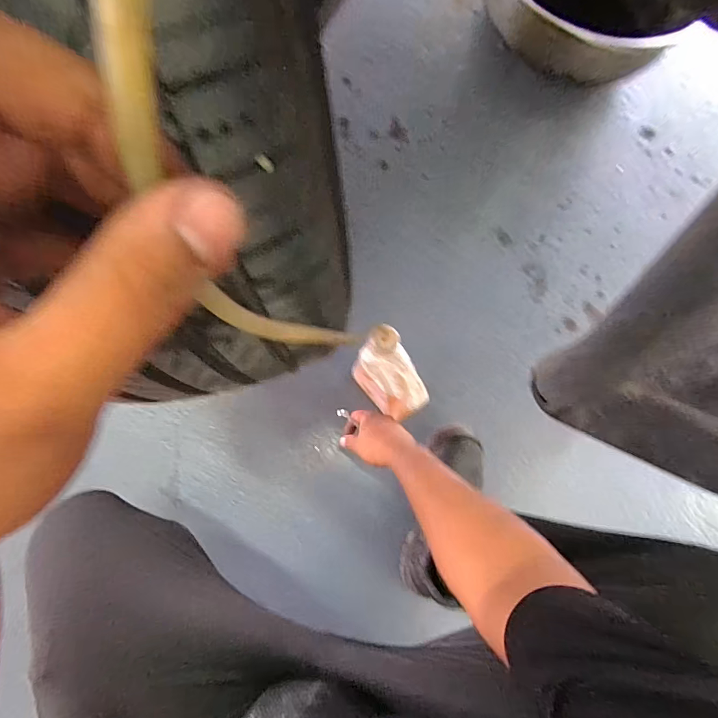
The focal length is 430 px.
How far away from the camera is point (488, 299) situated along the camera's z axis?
89.0cm

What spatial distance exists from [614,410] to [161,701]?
1.486 feet

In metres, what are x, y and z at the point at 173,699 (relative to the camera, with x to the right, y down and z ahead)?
(-0.175, 0.321, 0.363)

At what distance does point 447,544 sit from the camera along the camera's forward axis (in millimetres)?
410

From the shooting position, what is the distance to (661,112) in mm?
1052

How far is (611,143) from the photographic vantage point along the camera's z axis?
3.307ft

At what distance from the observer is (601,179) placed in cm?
97.1

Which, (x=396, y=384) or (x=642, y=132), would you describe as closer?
(x=396, y=384)

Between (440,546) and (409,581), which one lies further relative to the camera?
(409,581)

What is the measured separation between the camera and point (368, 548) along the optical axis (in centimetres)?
71.9

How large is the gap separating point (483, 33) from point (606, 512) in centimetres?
101.7

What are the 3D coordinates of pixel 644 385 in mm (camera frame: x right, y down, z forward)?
(123, 13, 186)

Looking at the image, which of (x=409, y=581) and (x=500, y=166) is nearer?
(x=409, y=581)

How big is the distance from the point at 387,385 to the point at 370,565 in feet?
1.047

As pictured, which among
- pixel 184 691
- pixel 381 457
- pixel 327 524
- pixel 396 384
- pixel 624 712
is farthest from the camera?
pixel 327 524

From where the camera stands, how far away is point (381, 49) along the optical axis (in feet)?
3.281

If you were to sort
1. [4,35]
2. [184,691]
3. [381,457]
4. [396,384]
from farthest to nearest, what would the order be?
[396,384]
[381,457]
[184,691]
[4,35]

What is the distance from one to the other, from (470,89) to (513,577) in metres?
1.033

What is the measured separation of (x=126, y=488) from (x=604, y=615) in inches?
27.90

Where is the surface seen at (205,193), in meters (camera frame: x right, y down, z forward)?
(-0.033, -0.035, 0.096)

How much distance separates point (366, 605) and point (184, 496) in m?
0.372

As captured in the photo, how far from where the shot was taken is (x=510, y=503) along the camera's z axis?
2.657ft

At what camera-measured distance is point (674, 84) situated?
1078 millimetres
